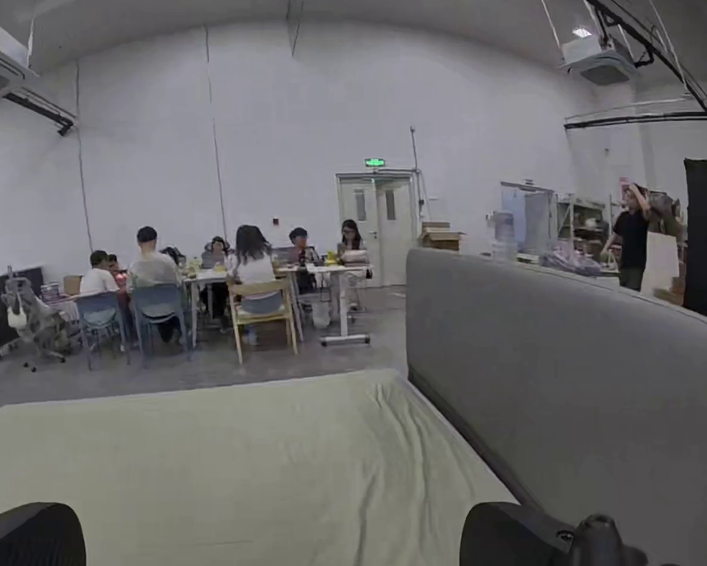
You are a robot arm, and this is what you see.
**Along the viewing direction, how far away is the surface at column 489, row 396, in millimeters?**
~830 mm

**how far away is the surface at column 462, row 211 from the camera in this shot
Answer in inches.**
~275.2 in

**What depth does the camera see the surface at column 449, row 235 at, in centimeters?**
~623.9 cm

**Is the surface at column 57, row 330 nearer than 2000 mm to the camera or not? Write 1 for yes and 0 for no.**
0

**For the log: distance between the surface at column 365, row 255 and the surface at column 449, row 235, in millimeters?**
~3376 mm

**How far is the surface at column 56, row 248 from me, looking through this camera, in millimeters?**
~4652 mm

